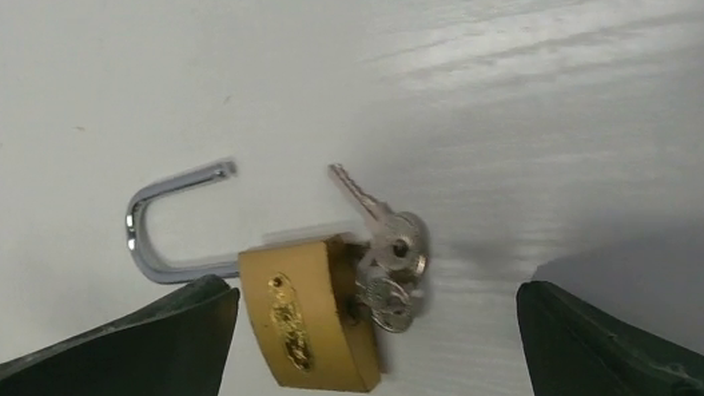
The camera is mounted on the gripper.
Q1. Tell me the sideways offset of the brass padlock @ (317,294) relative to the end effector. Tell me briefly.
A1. About 0.020 meters left, I think.

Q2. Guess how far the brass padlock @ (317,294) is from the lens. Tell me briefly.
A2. Its depth is about 0.179 meters.

